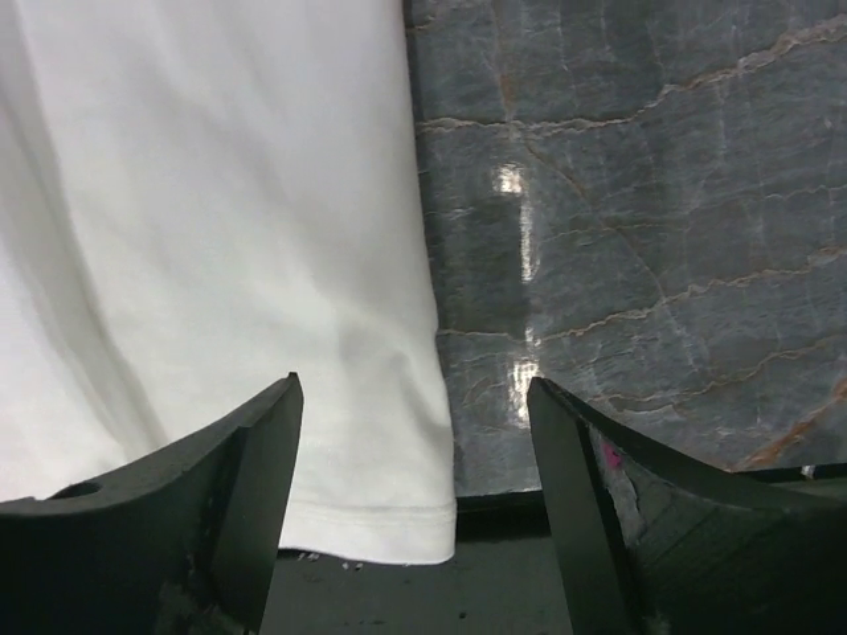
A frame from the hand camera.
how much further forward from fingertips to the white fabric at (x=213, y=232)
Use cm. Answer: The white fabric at (x=213, y=232): 5.6 centimeters.
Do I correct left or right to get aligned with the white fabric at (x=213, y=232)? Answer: Left, I think.
